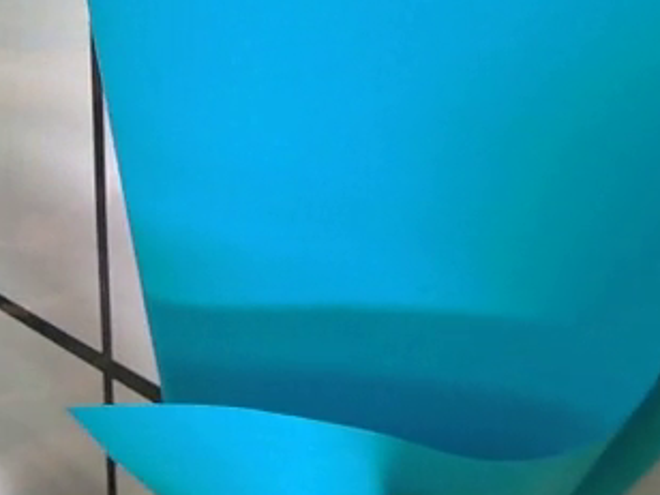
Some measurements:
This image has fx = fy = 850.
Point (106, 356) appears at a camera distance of 166 millimetres.
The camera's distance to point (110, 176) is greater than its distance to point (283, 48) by 43 millimetres.
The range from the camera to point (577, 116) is 82 millimetres.
